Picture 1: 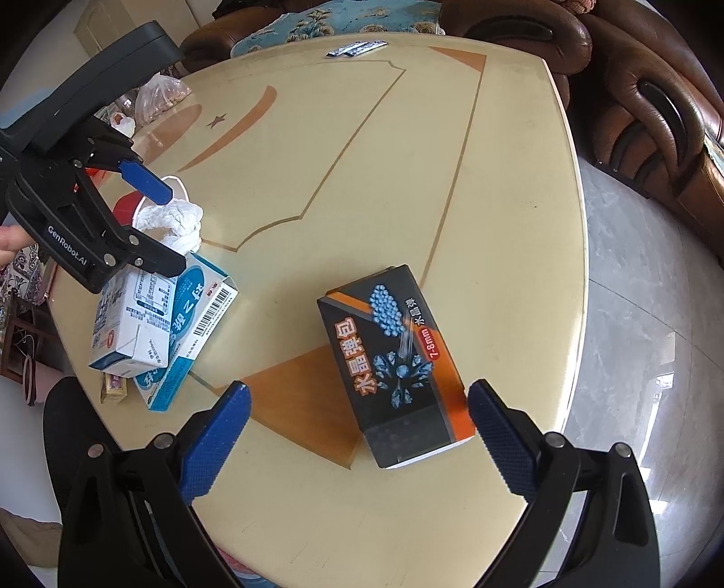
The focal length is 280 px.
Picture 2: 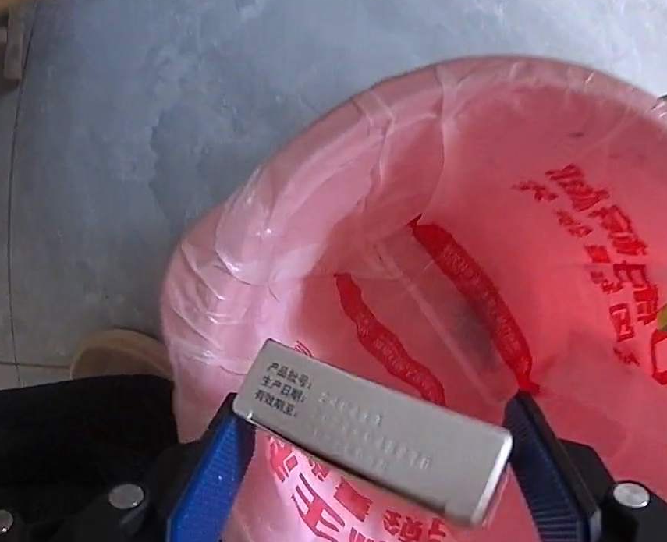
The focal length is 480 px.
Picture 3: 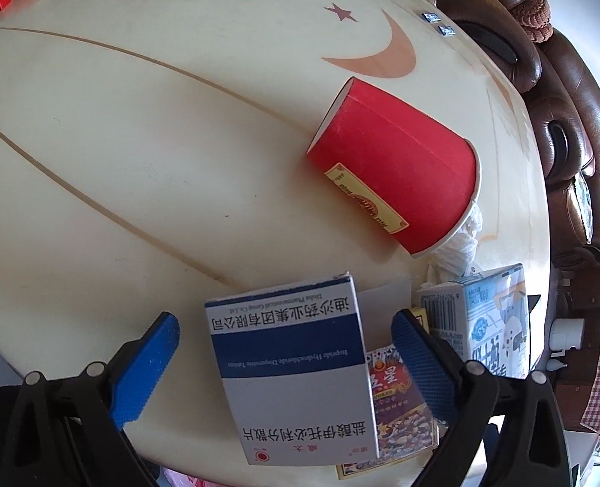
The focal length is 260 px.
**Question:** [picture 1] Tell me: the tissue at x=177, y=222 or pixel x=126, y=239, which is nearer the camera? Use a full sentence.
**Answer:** Out of the tissue at x=177, y=222 and pixel x=126, y=239, closest to the camera is pixel x=126, y=239.

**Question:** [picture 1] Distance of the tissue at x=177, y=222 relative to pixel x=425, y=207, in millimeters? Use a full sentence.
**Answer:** Going straight from pixel x=425, y=207 to the tissue at x=177, y=222 covers 193 millimeters.

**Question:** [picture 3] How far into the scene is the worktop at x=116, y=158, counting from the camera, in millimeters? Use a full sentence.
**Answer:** The distance from the camera to the worktop at x=116, y=158 is 112 millimeters.

